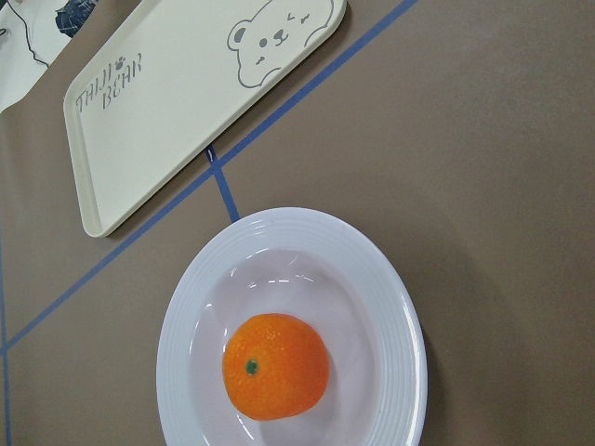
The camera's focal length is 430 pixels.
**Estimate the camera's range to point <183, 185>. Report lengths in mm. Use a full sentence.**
Point <183, 185> appears at a camera distance of 443 mm.

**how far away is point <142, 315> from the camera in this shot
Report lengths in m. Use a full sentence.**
Along the camera's viewing axis, point <142, 315> is 0.430 m out.

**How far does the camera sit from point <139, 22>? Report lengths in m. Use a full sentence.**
Relative to the camera, point <139, 22> sits at a depth of 0.561 m.

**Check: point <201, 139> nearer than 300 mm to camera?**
No

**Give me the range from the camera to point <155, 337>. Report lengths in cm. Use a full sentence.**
The depth of point <155, 337> is 41.3 cm.

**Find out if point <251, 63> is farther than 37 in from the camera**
No

